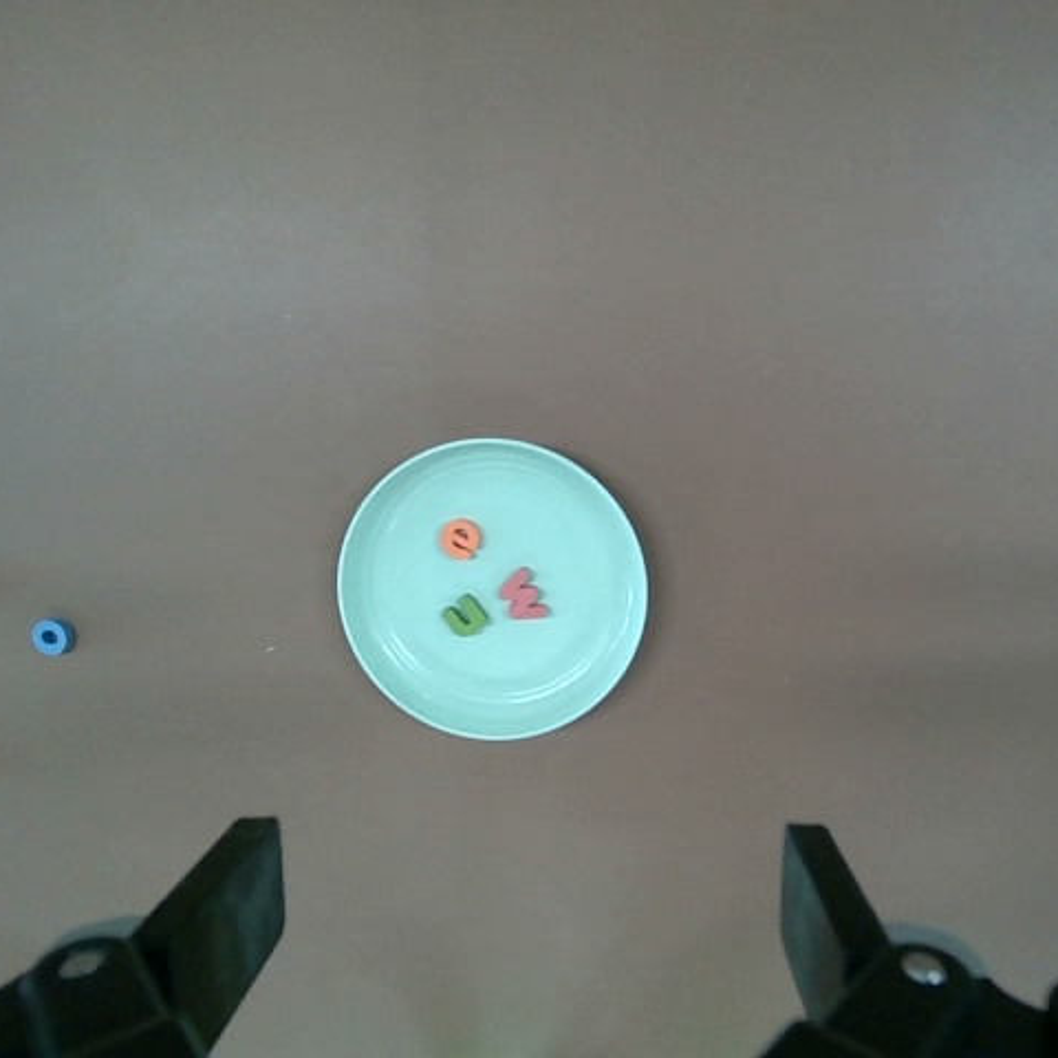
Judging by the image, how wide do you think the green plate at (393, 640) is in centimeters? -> Somewhere near 19.9 cm.
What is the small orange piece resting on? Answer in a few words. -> On the light green plate.
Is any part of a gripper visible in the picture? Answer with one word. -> Yes
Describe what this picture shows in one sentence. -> A light green plate holding small orange, green and pink letter-shaped pieces sits on a plain brownish surface, with a small blue ring-shaped piece off to the left and two dark gripper fingers at the bottom.
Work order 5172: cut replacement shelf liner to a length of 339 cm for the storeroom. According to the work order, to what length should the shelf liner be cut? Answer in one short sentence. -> The shelf liner should be cut to 339 cm.
